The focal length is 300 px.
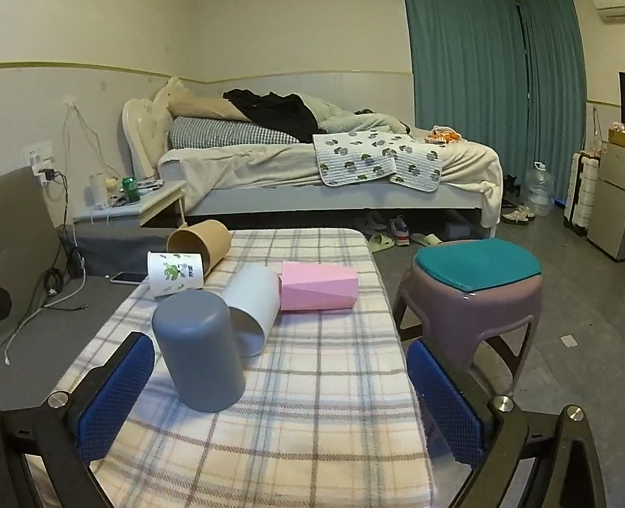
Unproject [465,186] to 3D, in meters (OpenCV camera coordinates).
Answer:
(0.856, -0.362, 1.507)

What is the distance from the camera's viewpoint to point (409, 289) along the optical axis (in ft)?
2.02

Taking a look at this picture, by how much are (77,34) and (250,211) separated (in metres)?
1.36

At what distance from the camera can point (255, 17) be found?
7.612 feet

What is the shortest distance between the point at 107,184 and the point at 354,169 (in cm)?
121.8

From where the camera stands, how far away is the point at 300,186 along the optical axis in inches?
59.95

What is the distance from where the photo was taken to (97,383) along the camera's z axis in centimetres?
6.6

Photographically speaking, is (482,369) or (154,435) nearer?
(154,435)

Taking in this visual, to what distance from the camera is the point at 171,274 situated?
1.320 ft

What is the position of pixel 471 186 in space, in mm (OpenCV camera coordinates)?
(898, -370, 1508)

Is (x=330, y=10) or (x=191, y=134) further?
(x=330, y=10)

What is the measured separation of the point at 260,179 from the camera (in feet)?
5.03

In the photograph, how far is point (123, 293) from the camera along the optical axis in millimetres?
779

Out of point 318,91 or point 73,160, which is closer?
point 73,160

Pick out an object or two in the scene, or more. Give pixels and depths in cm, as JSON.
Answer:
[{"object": "teal seat", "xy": [474, 282], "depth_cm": 52.0}, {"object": "white printed cup", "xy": [175, 274], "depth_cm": 40.6}, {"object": "pink box", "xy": [316, 291], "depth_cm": 36.7}, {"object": "brown cup", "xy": [200, 239], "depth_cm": 47.3}, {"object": "light grey cup", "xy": [254, 306], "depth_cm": 30.6}]

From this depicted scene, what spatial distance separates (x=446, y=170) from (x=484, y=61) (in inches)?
90.85

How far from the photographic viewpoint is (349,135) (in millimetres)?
1583

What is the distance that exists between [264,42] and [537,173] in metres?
2.85
